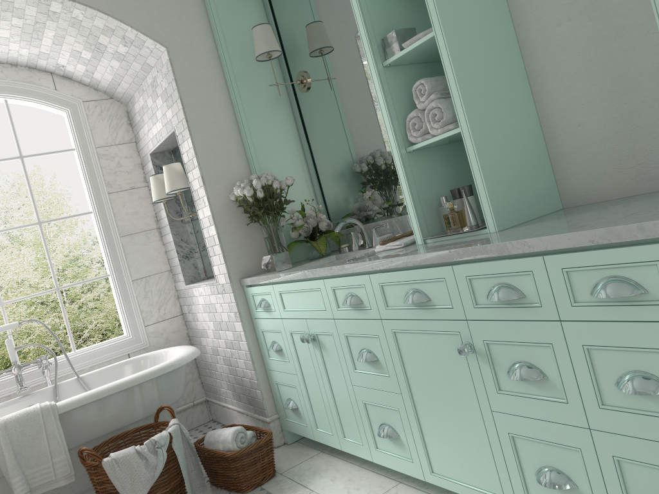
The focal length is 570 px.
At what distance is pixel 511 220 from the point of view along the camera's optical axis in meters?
2.32

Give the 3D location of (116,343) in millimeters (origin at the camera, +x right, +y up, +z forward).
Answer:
(-1671, -945, 4481)

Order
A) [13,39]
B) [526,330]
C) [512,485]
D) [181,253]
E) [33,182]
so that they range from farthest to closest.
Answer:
1. [33,182]
2. [181,253]
3. [13,39]
4. [512,485]
5. [526,330]

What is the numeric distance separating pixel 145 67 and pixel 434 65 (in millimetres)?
2246

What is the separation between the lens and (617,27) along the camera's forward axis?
2.15m

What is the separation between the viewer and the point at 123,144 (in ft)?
15.5

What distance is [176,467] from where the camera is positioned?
10.1 ft

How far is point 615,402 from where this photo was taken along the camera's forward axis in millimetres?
1693

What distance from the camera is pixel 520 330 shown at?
1.92 meters

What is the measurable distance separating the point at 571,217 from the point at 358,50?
1.81 meters

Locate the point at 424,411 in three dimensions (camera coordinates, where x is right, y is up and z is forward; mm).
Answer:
(412, -818, 2475)

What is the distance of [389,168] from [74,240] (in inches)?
287

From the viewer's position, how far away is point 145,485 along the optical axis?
2870 mm

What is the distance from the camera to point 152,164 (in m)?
4.54

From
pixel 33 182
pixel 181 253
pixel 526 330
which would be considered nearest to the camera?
pixel 526 330

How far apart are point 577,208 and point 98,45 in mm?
3312

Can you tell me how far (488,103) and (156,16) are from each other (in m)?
2.44

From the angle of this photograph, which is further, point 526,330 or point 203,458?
point 203,458

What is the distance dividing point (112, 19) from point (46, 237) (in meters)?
6.32

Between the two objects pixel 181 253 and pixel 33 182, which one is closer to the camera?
pixel 181 253

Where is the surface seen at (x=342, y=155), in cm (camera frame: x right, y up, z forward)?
(9, 45, 377)

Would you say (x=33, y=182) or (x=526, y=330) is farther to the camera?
(x=33, y=182)

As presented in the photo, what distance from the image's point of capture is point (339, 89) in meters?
3.64
